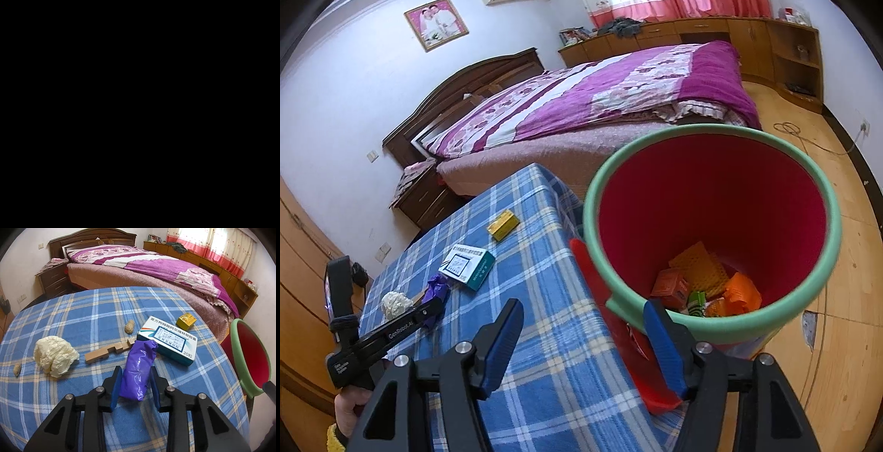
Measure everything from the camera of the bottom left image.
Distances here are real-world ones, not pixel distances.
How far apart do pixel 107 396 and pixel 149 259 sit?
4.358 feet

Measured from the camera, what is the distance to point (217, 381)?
131mm

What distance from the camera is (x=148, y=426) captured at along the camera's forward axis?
0.092 meters

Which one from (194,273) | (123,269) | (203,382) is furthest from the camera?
(194,273)

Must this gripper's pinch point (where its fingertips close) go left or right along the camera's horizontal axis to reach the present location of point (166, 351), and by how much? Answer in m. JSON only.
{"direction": "right", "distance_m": 0.040}

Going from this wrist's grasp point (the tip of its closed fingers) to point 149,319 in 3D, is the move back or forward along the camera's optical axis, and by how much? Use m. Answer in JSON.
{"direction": "forward", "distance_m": 0.037}

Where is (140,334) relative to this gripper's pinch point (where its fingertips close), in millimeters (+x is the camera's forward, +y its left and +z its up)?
(15, -5, 45)

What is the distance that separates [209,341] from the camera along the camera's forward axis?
184 mm

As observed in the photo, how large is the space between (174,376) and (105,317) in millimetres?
153

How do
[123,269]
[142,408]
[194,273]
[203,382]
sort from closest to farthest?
[142,408] → [203,382] → [123,269] → [194,273]

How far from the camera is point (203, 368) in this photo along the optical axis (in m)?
0.145

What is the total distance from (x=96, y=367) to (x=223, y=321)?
0.665 metres

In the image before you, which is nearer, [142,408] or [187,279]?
[142,408]

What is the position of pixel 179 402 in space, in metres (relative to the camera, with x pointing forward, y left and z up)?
(0.061, -0.030, -0.042)

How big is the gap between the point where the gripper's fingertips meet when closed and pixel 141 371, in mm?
21

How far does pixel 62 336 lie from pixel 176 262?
1541mm

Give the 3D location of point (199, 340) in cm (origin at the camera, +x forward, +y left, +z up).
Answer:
(18.1, -12.2, 0.4)

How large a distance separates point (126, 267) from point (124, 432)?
92.5cm

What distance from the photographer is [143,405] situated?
10.8 cm

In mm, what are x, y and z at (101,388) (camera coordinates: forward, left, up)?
(77, 29, -38)

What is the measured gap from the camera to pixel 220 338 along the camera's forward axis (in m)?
0.507

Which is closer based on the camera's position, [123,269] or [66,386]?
[66,386]

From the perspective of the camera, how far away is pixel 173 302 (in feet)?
0.828

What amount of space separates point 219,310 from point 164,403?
2.144 ft

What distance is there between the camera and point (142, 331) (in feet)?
0.489

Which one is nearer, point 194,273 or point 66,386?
point 66,386

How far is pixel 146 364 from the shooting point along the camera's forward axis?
0.378ft
